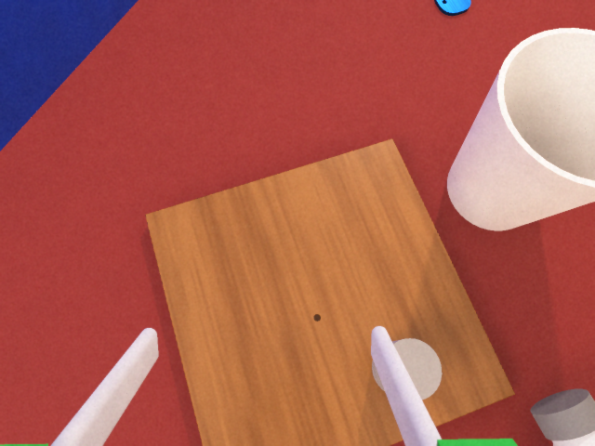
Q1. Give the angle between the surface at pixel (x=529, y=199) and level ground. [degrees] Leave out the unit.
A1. 83

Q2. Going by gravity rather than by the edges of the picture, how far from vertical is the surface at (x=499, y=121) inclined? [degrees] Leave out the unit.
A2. 6

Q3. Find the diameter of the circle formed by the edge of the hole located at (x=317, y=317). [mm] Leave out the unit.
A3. 4

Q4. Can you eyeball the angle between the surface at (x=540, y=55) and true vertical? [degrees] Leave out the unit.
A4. 8

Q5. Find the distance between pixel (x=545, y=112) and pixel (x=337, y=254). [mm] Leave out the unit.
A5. 154

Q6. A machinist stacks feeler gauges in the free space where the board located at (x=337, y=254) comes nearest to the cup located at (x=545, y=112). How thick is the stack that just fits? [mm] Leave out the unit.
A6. 22

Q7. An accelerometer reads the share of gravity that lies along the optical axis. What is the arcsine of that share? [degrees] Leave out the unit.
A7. 71

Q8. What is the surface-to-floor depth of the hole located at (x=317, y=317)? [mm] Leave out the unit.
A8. 4

